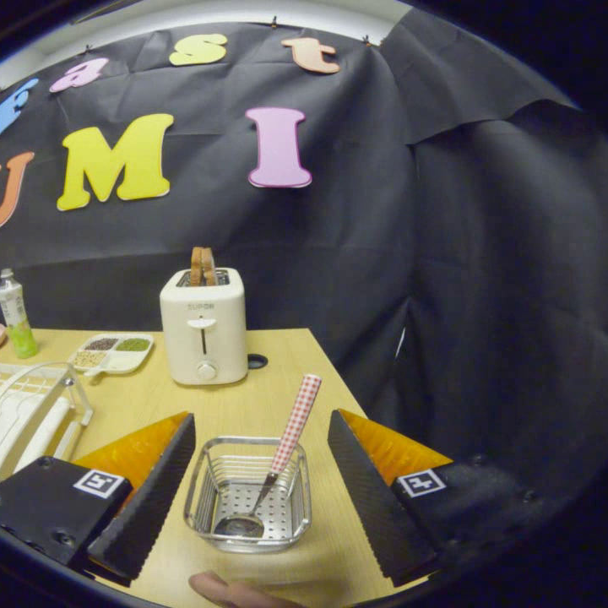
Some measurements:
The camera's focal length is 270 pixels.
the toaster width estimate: 129 mm
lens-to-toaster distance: 389 mm
